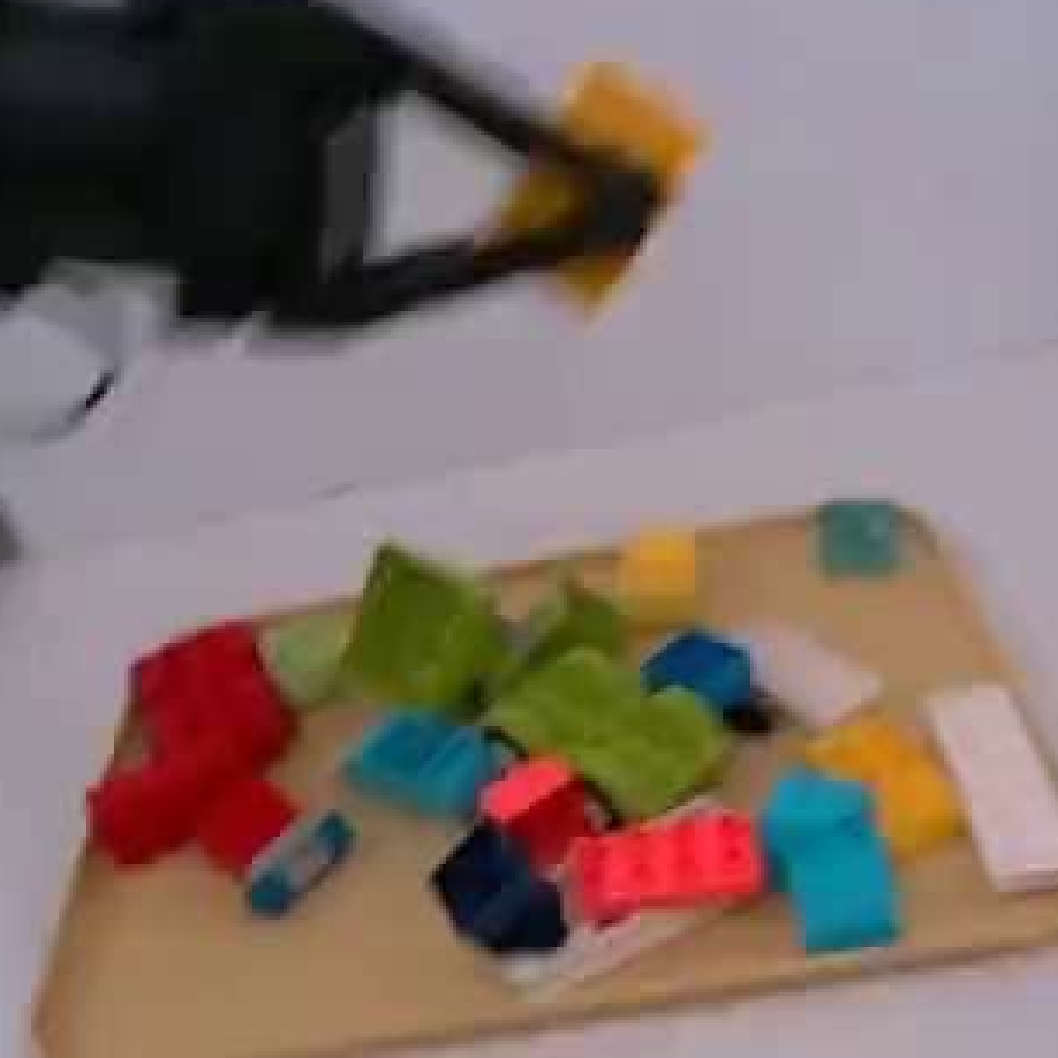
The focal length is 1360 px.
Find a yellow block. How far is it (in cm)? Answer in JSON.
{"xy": [917, 807], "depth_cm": 47.8}
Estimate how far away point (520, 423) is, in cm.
76.3
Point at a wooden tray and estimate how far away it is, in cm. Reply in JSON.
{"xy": [164, 990], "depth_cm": 49.9}
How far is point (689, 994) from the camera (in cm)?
44.9
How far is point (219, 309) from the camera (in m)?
0.271
